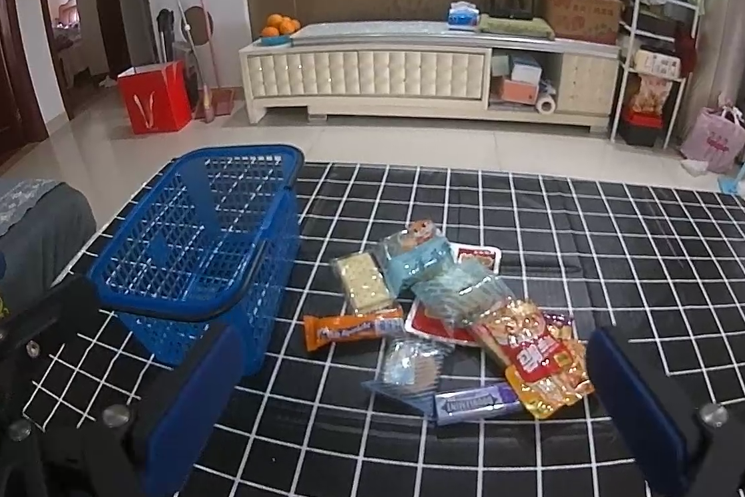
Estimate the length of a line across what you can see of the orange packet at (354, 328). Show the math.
Physical size ≈ 10.1 cm
Endpoints: (304, 334), (403, 324)
Size in pixels = √((403 - 304)² + (334 - 324)²) = 100 px
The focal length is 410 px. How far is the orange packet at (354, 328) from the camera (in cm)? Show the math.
Distance from the camera = focal length · physical size / size in pixels = 410 · 10.1 / 100 = 41.4 cm
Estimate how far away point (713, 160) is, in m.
1.494
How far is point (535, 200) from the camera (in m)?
0.599
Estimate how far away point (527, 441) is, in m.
0.306
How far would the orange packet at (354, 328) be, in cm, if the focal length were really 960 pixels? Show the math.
Distance from the camera = focal length · physical size / size in pixels = 960 · 10.1 / 100 = 97.0 cm
